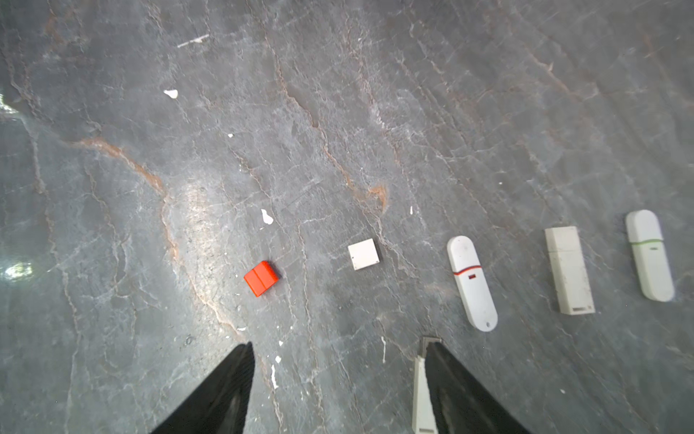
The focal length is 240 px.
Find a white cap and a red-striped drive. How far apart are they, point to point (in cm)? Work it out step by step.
White cap: pixel (364, 254), depth ≈ 16.5 cm
Red-striped drive: pixel (472, 283), depth ≈ 16.4 cm
Gap across the image ≈ 7.5 cm
Depth gap = 16.5 - 16.4 = 0.1 cm
Total distance = √(gap across the image² + depth gap²) = √(7.5² + 0.1²) = 7.5 cm
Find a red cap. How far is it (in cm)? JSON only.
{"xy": [261, 278], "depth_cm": 16.0}
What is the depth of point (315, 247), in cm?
17.2
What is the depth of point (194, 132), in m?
0.182
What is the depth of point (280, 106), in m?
0.188
